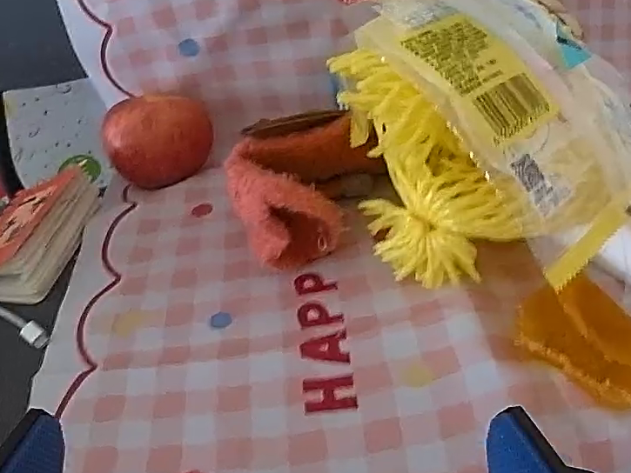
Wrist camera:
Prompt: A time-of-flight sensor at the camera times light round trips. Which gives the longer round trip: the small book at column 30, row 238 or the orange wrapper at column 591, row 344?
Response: the small book

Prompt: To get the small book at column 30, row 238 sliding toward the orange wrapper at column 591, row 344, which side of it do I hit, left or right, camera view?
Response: left

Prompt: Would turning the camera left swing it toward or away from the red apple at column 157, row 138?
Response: toward

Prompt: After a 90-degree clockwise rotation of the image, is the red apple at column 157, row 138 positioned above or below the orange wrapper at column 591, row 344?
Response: above

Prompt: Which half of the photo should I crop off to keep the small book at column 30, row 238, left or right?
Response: right

